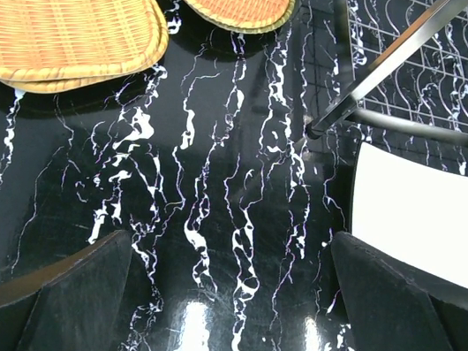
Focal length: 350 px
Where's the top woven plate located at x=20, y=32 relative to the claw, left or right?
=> left
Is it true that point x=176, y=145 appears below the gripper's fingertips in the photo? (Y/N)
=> N
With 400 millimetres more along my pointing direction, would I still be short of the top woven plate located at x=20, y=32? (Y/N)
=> N
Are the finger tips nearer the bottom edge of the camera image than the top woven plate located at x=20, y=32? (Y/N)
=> Y
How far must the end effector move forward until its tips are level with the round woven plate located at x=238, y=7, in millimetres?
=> approx. 397 millimetres
